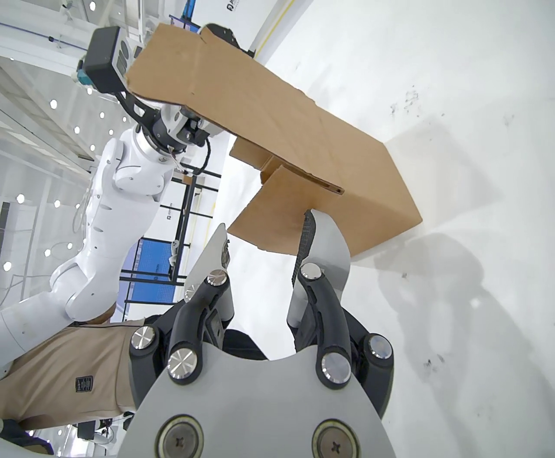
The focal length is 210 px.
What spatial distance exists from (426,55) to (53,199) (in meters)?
6.25

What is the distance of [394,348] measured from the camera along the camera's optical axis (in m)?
0.13

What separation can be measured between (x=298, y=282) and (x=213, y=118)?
0.08m

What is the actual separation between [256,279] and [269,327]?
0.269 feet

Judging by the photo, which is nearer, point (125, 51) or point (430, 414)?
point (430, 414)

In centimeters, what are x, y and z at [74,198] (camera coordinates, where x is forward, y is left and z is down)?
(495.0, 428.4, -69.9)

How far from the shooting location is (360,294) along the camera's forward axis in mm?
167

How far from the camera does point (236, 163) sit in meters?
0.59

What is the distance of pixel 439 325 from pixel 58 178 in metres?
6.33

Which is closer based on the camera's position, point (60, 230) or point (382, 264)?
point (382, 264)

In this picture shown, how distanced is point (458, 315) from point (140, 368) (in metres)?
0.16

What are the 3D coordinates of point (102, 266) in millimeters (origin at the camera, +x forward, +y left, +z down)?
(414, 301, 75)

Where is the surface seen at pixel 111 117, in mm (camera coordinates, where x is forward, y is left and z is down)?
(4807, 3358, -2566)

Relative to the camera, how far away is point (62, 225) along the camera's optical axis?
4.76 meters

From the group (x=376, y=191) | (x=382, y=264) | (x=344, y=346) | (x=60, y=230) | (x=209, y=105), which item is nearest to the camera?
(x=344, y=346)

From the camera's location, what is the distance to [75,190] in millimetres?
4925

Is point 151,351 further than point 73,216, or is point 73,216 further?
point 73,216

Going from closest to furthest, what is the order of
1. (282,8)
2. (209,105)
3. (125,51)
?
1. (209,105)
2. (125,51)
3. (282,8)

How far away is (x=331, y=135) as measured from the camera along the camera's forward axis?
0.436 feet

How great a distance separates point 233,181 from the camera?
58.4cm

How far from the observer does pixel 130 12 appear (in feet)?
11.44

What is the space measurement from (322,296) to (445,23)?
0.23 meters

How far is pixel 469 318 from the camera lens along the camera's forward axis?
0.10m
